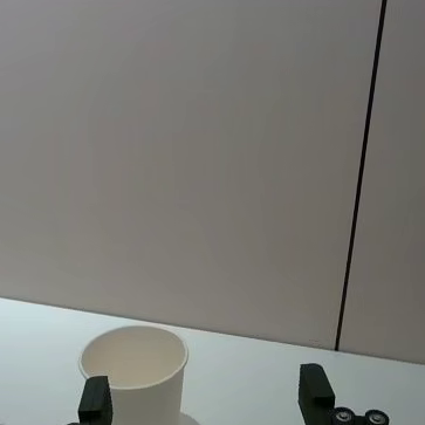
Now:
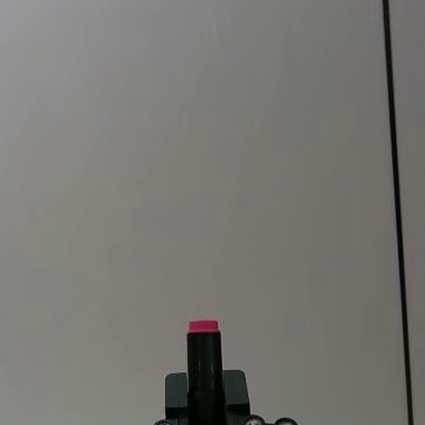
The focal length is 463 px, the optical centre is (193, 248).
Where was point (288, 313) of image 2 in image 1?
[274, 160]
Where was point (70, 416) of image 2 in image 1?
[92, 229]
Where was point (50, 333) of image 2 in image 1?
[85, 159]
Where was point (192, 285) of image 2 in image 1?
[205, 130]
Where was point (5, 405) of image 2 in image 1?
[38, 216]
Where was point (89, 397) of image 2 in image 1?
[109, 215]
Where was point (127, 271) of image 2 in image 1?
[155, 113]
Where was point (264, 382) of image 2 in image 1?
[247, 213]
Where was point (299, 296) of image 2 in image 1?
[284, 147]
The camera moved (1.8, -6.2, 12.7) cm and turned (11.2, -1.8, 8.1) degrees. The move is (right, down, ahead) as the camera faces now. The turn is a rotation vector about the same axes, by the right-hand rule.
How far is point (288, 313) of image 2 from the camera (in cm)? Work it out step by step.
Same point in image 1: (274, 160)
Lens distortion: small
With the camera's turn undone = (274, 160) rotated by (-11.2, 1.8, -8.1) degrees = (281, 240)
Parallax in y = 240 − 313 = -73 px
Pixels from centre = 240 − 248 = -8 px
Depth = (focal length × move down − pixels from centre × move ahead) ÷ parallax = (463 × (-6.2) − (-8) × 12.7) ÷ (-73) = (-2870.6 − (-101.6)) ÷ (-73) = -2769 ÷ (-73) = 37.9 cm
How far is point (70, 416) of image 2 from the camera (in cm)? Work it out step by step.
Same point in image 1: (92, 229)
Lens distortion: small
With the camera's turn undone = (92, 229) rotated by (-11.2, 1.8, -8.1) degrees = (111, 333)
Parallax in y = 333 − 416 = -83 px
Pixels from centre = 333 − 248 = 85 px
Depth = (focal length × move down − pixels from centre × move ahead) ÷ parallax = (463 × (-6.2) − 85 × 12.7) ÷ (-83) = (-2870.6 − 1079.5) ÷ (-83) = -3950.1 ÷ (-83) = 47.6 cm
